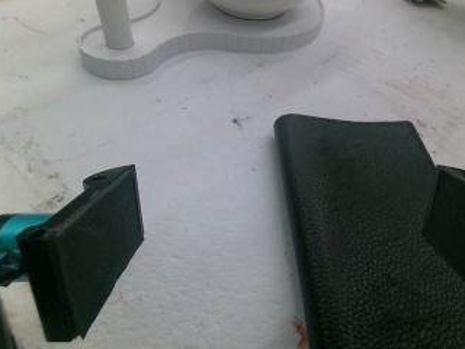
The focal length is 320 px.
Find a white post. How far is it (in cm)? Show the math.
Location: (114, 22)
Opposite edges: (101, 26), (129, 21)
Apparent size = √((129 − 101)² + (26 − 21)²) = 28 px
True size ≈ 2.0 cm
Distance = focal length × true size / apparent size = 320 × 2.0 / 28 = 22.9 cm
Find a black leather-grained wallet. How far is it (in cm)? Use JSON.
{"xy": [390, 300], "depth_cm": 13.3}
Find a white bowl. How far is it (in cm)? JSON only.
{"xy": [253, 13], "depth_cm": 28.0}
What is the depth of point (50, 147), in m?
0.184
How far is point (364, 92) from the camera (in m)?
0.268
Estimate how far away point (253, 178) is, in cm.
19.0
